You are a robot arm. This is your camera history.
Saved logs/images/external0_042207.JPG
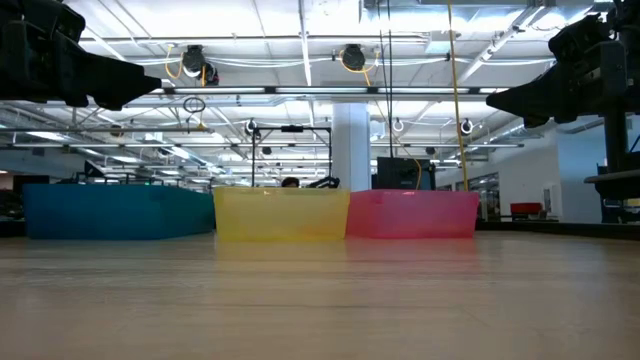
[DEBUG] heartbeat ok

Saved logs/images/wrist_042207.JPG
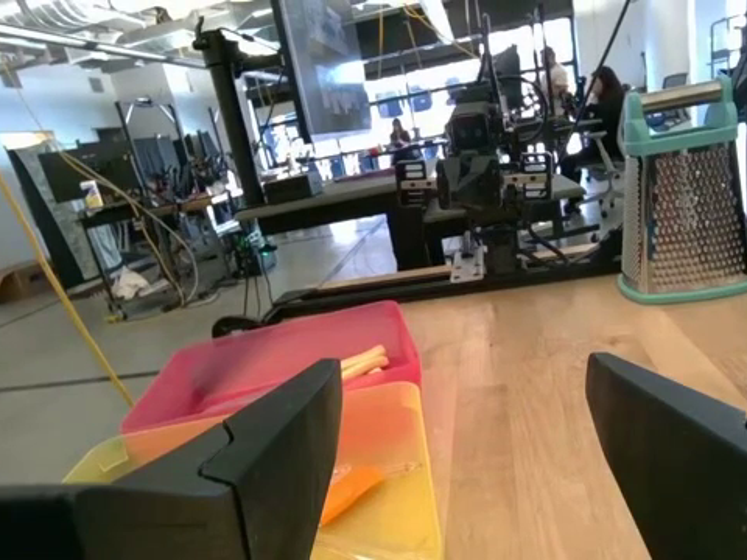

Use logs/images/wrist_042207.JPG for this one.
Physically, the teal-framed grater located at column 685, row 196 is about 247mm in length.
